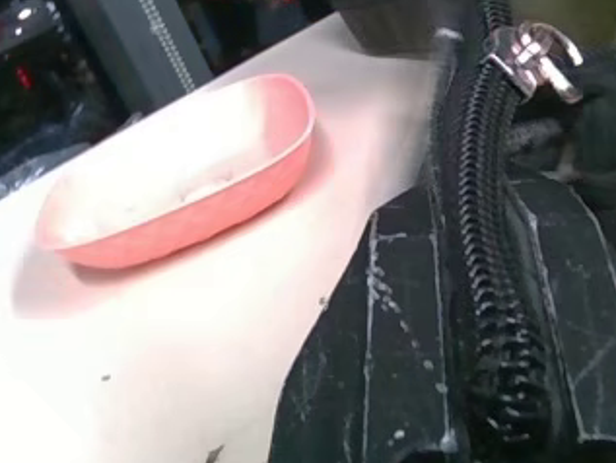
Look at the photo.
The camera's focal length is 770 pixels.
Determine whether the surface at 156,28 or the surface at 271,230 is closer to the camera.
The surface at 271,230
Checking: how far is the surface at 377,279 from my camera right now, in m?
Around 0.071 meters
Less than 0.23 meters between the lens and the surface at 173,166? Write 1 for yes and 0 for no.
0
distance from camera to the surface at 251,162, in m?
Around 0.436 meters
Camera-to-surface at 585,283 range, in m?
Around 0.068 meters
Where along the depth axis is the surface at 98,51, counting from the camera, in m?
Around 0.884 meters
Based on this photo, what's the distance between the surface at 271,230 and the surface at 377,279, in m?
Around 0.296 meters
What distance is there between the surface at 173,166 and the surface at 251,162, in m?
Around 0.048 meters
